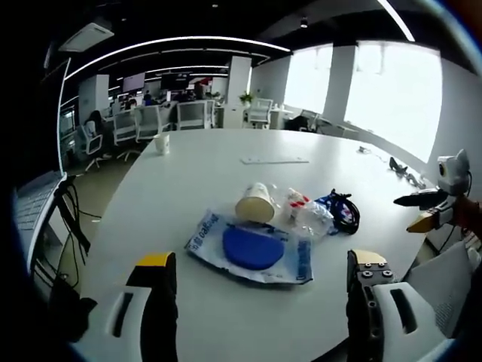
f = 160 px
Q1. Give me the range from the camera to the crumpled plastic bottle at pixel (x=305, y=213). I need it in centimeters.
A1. 30.4

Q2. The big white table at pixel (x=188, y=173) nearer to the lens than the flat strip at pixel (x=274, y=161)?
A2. yes

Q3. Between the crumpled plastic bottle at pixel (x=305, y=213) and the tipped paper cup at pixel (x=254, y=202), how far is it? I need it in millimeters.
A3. 104

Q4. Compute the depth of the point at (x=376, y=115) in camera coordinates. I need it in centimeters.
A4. 182.3

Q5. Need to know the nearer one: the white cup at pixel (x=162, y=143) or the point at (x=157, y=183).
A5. point at (x=157, y=183)

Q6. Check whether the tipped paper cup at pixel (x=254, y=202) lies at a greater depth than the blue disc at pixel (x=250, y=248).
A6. yes

